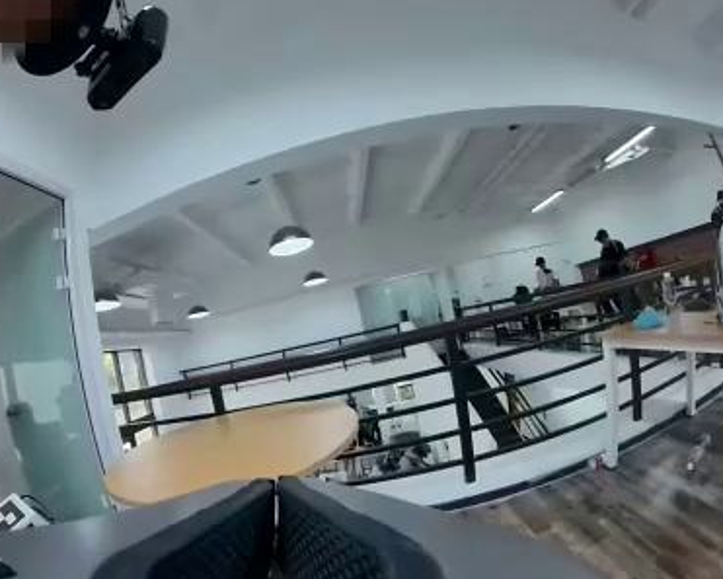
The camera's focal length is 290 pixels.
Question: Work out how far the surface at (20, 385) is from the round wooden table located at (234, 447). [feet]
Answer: 5.9

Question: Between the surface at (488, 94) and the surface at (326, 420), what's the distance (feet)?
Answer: 7.1

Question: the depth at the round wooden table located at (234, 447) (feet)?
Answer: 2.9

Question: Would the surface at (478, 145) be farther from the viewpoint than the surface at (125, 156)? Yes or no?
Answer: yes

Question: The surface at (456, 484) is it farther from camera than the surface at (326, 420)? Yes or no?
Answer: yes

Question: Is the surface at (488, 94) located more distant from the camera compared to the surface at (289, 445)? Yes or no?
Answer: yes

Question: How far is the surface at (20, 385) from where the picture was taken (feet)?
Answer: 3.5

